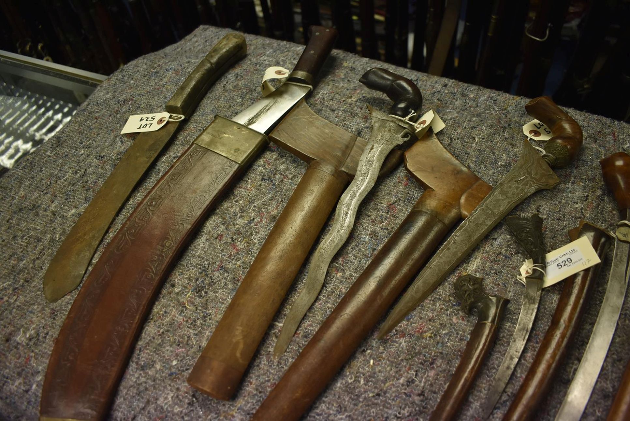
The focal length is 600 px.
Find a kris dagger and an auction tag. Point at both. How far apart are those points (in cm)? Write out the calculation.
Kris dagger: pixel (359, 186), depth: about 70.9 cm
Auction tag: pixel (564, 261), depth: about 63.2 cm
Gap in the image plane: about 22.5 cm
Depth gap = 70.9 - 63.2 = 7.7 cm
Straight-line distance = sqrt(gap in the image plane^2 + depth gap^2) = sqrt(22.5^2 + 7.7^2) = 23.8 cm
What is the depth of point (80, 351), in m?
0.637
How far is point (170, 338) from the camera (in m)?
0.665
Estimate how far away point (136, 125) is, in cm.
85.2
